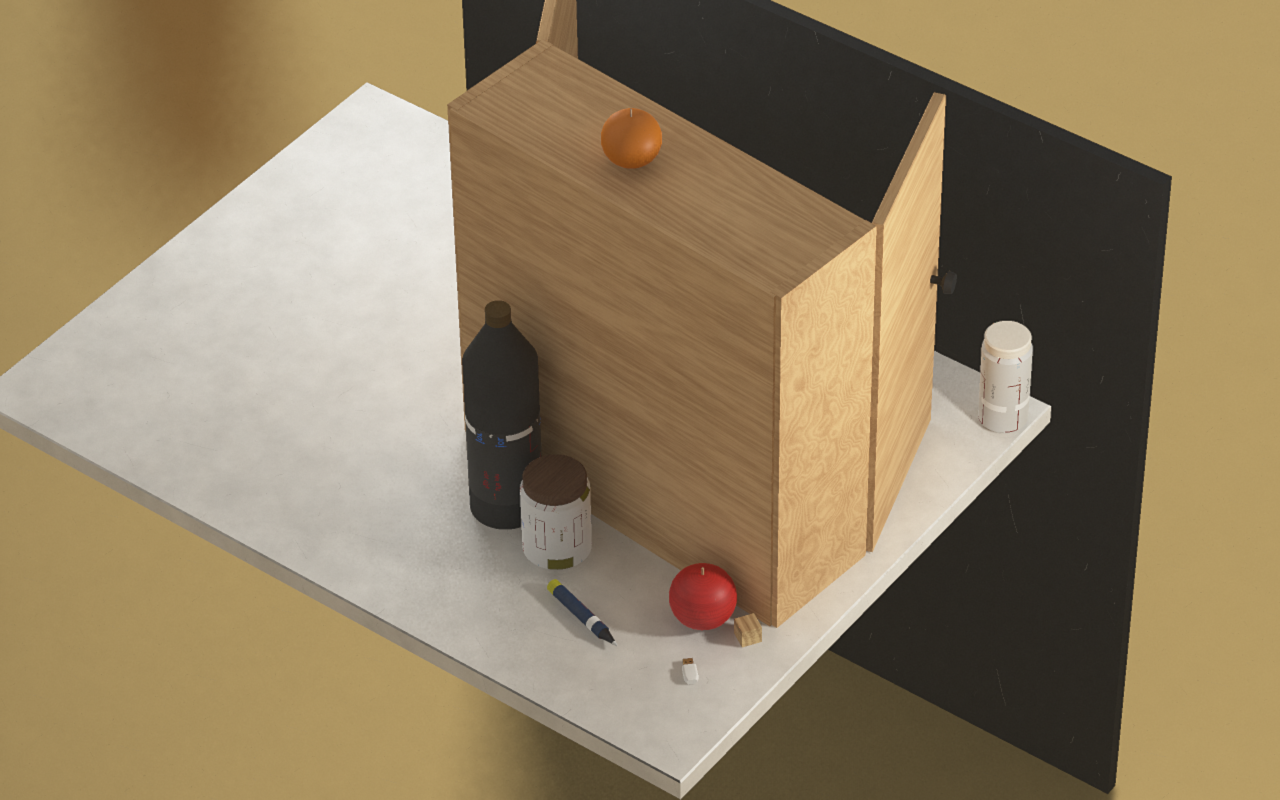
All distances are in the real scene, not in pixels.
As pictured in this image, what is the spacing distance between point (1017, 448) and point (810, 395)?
516 mm

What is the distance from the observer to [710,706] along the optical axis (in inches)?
194.57

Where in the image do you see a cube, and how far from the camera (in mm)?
(747,630), 4995 mm

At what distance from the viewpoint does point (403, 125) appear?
5.713 m

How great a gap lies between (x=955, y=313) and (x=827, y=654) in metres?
0.766

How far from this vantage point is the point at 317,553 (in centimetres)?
513.0

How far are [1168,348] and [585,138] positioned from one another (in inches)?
79.89

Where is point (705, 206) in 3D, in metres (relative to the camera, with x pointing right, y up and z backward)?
(0.072, 0.214, -4.799)

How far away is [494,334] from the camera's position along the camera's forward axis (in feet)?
16.347

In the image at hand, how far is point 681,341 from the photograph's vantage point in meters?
4.853

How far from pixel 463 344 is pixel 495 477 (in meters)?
0.178

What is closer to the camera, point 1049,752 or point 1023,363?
point 1023,363

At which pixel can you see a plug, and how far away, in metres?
[689, 671], 4.969 metres

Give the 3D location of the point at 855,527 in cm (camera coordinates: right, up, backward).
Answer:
(25.1, -14.8, -506.4)

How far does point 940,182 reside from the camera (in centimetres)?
502.0

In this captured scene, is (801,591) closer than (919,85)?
Yes

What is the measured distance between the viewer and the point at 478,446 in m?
5.077

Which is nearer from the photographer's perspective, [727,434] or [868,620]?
[727,434]

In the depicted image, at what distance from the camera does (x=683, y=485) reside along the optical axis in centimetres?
500.3
